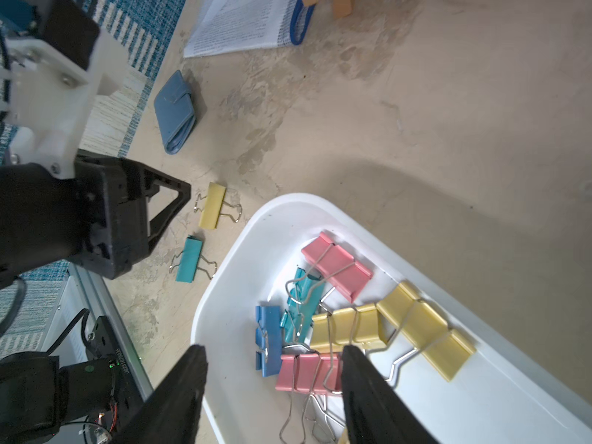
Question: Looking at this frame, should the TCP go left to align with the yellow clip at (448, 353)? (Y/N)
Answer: N

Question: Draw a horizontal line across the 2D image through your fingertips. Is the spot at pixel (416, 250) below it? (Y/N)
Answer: N.

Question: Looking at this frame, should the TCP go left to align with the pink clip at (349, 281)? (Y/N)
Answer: N

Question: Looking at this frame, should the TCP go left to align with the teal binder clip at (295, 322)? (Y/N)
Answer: N

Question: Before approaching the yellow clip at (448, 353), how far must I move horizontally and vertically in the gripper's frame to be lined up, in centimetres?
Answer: Move the gripper 10.3 cm to the right and 4.3 cm down.

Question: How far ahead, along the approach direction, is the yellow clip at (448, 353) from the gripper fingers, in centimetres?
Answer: 3.6 cm more.

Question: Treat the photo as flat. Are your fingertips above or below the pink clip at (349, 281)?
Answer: In the photo, the fingertips are below the pink clip at (349, 281).

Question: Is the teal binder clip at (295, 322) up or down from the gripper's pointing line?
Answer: Move down.

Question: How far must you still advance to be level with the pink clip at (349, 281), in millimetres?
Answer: Approx. 83 mm.

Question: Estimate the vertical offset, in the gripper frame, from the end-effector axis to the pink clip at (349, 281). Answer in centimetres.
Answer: The up/down offset of the pink clip at (349, 281) from the tool axis, in the gripper's own frame, is 3.2 cm down.

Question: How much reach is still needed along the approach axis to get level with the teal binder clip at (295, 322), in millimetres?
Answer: Looks like 82 mm.

